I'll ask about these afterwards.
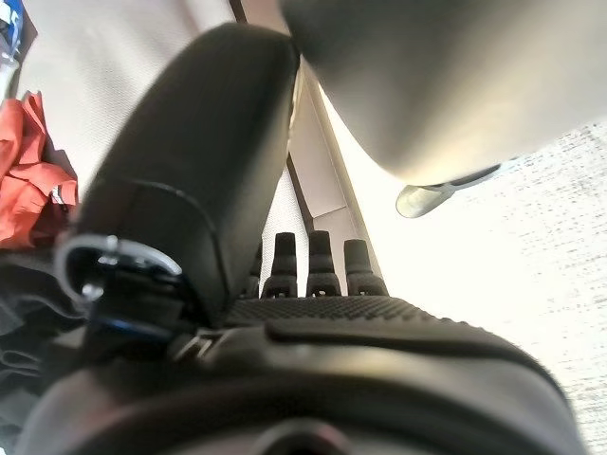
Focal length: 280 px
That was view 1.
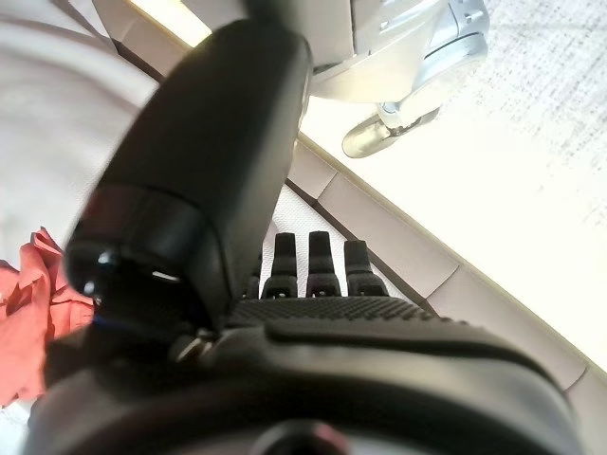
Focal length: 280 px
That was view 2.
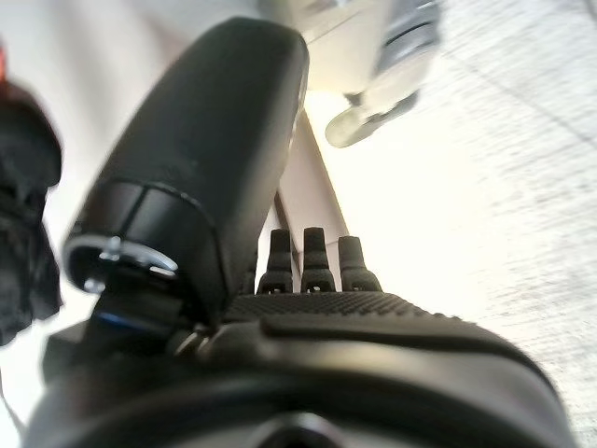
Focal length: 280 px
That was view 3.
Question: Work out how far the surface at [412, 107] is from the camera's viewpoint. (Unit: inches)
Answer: Its depth is about 24.9 inches.

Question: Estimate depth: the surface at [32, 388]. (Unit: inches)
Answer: 18.0 inches or so.

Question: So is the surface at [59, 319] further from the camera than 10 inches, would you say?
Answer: yes

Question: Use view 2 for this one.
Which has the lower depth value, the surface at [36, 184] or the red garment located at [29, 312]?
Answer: The red garment located at [29, 312], by the look of it.

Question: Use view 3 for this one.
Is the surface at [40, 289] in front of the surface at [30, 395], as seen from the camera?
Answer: yes

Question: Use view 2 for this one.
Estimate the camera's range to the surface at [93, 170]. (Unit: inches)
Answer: About 15.8 inches from the camera.

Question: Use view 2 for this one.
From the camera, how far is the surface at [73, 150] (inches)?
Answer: About 16.0 inches from the camera.

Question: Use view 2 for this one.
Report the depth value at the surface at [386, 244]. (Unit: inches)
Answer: It's 19.4 inches away.

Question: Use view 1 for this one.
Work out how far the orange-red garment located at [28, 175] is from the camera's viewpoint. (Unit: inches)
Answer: Roughly 13.3 inches from the viewpoint.

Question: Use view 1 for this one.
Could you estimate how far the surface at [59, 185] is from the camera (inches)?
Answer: Approximately 13.8 inches.

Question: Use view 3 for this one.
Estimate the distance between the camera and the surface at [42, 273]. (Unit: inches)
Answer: Close to 14.0 inches.

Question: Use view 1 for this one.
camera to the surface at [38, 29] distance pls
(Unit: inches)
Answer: Approximately 14.3 inches.

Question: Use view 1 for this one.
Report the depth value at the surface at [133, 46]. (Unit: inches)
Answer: Approximately 14.3 inches.

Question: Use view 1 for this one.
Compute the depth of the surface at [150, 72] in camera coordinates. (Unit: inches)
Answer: Estimated at 14.4 inches.

